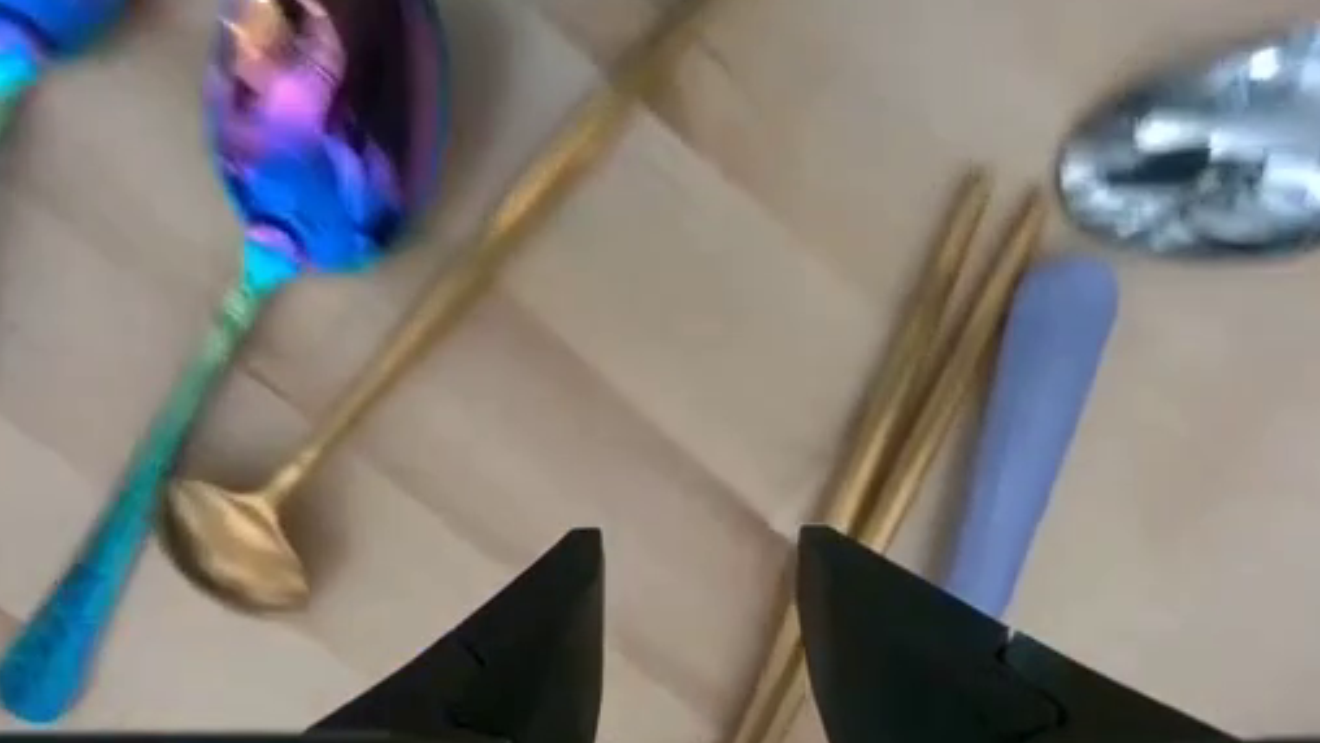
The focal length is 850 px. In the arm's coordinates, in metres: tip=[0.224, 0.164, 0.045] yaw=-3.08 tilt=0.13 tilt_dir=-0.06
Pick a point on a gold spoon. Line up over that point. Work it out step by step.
Gold spoon: pixel (458, 292)
Where the gripper would land: (725, 408)
Offset right in the picture ≈ -0.051 m
Offset up in the picture ≈ 0.021 m
Picture right, in the arm's axes = (cos(yaw), sin(yaw)) = (cos(-3.08), sin(-3.08)) = (-0.998, -0.062)
Picture up, in the arm's axes = (-sin(yaw), cos(yaw)) = (0.062, -0.998)
Move = offset right · picture right + offset up · picture up = -0.051 · (-0.998, -0.062) + 0.021 · (0.062, -0.998) = (0.052, -0.018) m
Goal = tip + move = (0.224, 0.164) + (0.052, -0.018) = (0.276, 0.146) m
Length of the move = √(0.052² + (-0.018)²) = 0.055 m
Lined up before the move (within 0.02 m)? 0.055 ≥ 0.02, so no
